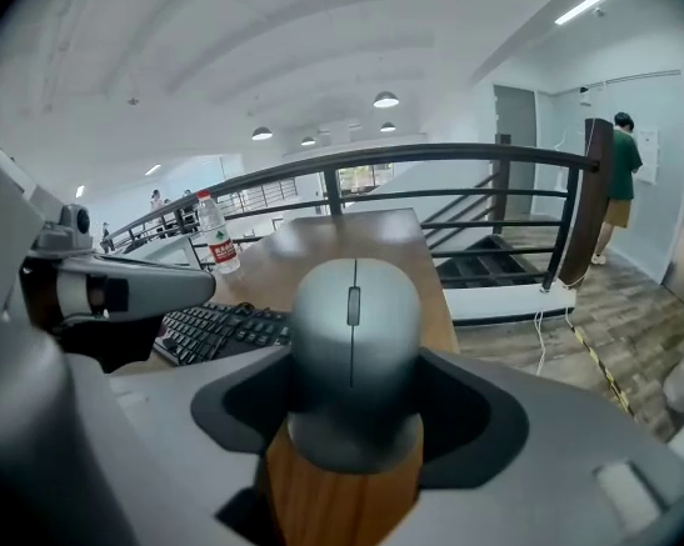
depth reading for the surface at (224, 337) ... 24 centimeters.
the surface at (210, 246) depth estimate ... 44 centimeters.
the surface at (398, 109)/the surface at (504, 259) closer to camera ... The surface at (504, 259).
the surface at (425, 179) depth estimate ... 200 centimeters.
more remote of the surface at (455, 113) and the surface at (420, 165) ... The surface at (455, 113).
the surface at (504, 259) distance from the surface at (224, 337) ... 238 centimeters.
